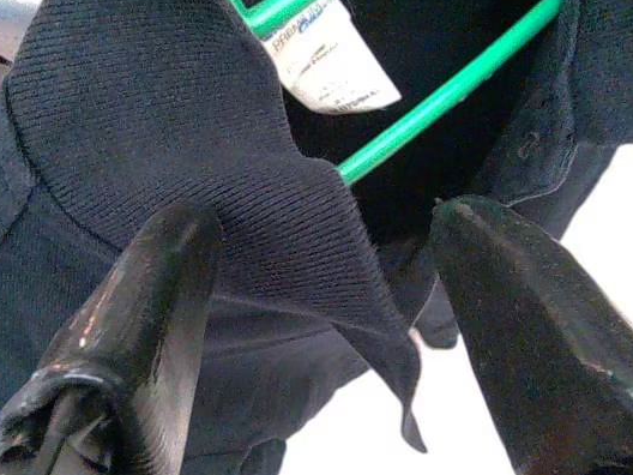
Input: Is point (203, 78) more in the foreground than point (112, 437)?
Output: no
Input: What's the z-distance of point (270, 28) from the camera?
Output: about 0.115m
Input: Say whether point (351, 256) is located less than 0.3m from the camera that shot this.
Output: yes
Input: Please determine whether point (245, 88) is closer to the camera than point (555, 316).
Output: no
Input: Under 0.07m from the camera, point (325, 246)?
Output: no
Input: Find the real distance, not the image one, between point (351, 256) and point (270, 28).
Output: about 0.058m
